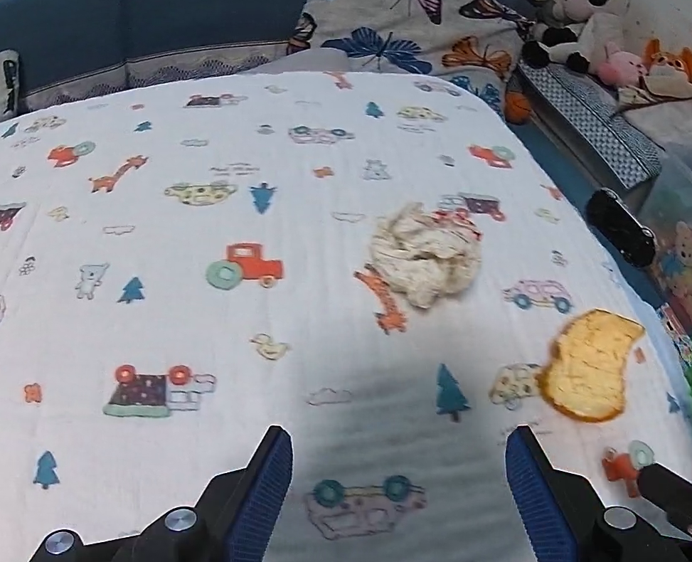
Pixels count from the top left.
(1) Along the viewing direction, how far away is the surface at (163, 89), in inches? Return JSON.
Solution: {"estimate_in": 15.1}
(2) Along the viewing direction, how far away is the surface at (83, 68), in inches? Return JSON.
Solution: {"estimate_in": 35.3}
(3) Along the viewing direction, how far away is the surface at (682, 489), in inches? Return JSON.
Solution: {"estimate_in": 4.9}
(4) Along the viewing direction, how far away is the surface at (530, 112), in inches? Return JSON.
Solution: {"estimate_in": 43.9}
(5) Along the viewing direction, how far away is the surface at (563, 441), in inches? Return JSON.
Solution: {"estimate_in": 8.0}
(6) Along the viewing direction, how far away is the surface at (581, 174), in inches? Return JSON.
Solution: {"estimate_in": 38.3}
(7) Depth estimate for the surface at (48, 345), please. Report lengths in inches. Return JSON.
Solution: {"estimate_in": 8.0}
